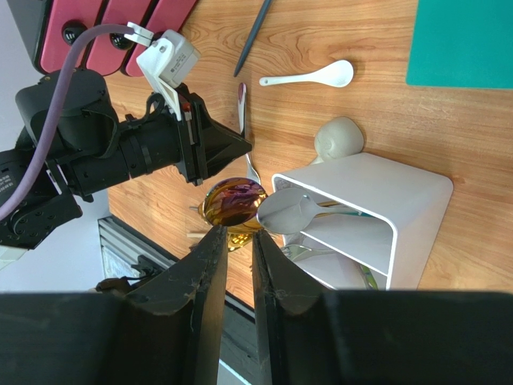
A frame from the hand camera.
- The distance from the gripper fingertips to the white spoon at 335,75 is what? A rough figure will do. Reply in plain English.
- Measured at the fingertips, my distance to the white spoon at 335,75 is 10 inches.
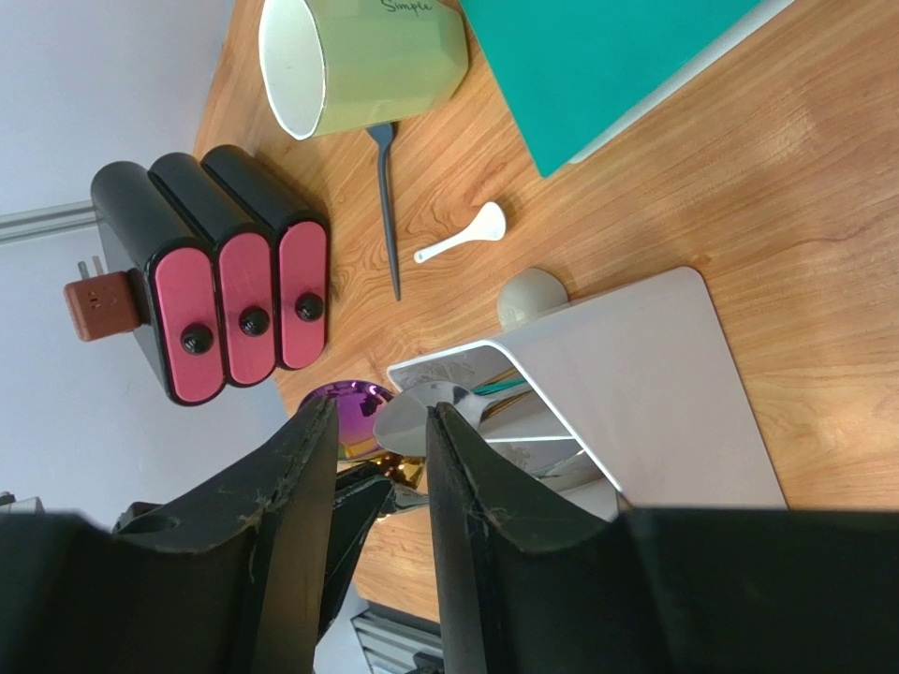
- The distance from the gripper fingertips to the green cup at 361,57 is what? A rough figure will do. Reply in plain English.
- Measured at the fingertips, my distance to the green cup at 361,57 is 9 inches.
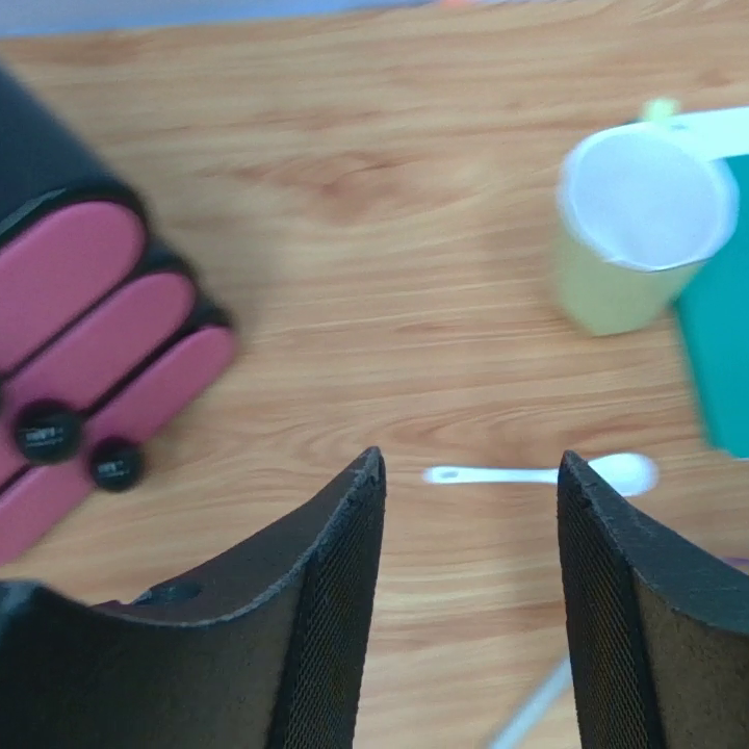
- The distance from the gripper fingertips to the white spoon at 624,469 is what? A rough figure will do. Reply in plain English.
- Measured at the fingertips, my distance to the white spoon at 624,469 is 10 inches.
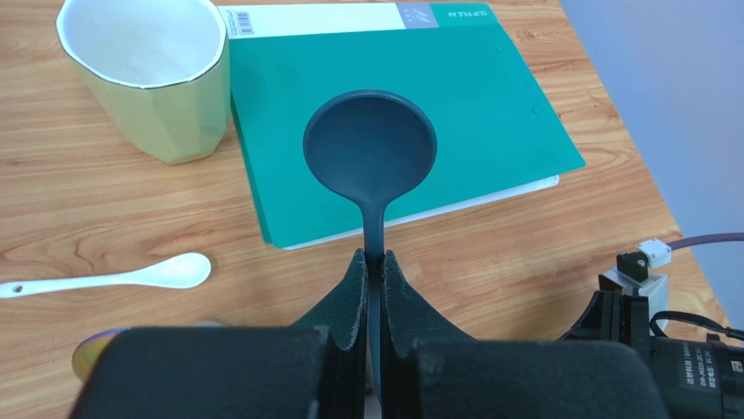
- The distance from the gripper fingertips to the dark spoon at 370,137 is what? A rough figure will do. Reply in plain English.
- Measured at the fingertips, my distance to the dark spoon at 370,137 is 2 inches.
